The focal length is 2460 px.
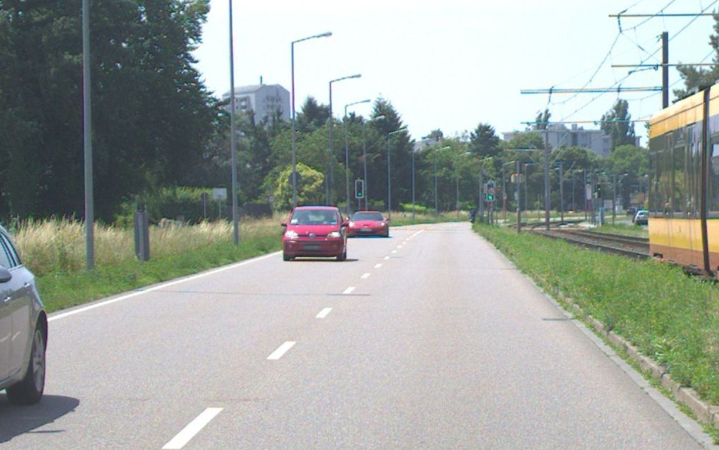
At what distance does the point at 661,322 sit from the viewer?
2650 centimetres

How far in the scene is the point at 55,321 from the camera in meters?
18.6

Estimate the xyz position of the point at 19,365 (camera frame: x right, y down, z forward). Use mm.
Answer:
(-2365, 972, 17295)

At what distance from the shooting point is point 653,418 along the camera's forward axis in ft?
58.9

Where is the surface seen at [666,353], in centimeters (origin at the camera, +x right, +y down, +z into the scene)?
(289, 120, 2318)

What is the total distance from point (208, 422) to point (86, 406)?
5.61 ft

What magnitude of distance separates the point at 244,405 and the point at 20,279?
7.66 feet

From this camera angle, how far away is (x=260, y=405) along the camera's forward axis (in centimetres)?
1906

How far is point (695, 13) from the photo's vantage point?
247 ft

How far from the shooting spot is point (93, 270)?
135 ft

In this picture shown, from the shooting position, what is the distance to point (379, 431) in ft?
55.6

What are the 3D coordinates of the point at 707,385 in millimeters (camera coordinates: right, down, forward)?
(2716, 1244, 19136)

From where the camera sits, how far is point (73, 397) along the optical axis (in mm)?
19566

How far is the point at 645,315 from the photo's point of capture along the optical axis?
90.8 feet
